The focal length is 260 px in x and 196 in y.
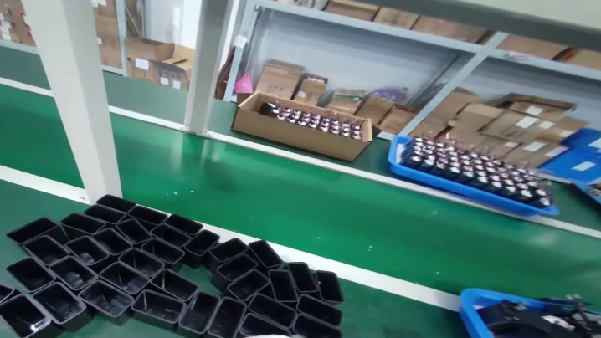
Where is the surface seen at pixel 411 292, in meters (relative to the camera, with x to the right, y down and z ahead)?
(0.184, 0.272, 0.463)

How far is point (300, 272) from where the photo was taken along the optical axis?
0.36 m

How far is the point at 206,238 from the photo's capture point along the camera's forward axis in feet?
1.14

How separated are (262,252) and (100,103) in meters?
0.33

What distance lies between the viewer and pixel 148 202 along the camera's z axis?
17.17 inches

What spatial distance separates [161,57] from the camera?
2.70 meters

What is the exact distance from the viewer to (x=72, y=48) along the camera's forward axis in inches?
8.97

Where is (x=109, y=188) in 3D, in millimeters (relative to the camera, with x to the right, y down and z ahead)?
(-292, 32, 351)

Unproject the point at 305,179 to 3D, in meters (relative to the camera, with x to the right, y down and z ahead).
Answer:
(0.011, 0.041, 0.774)

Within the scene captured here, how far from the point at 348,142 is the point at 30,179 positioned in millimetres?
800

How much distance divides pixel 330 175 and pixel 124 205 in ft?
1.98

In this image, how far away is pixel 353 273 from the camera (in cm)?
44.6

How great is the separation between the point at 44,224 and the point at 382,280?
53.4 centimetres

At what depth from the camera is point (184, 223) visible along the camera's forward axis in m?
0.36

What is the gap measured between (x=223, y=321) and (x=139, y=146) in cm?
58.7

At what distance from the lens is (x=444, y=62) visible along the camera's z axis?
131.24 inches

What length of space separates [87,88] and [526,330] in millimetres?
661

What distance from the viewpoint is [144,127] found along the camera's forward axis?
2.297 ft
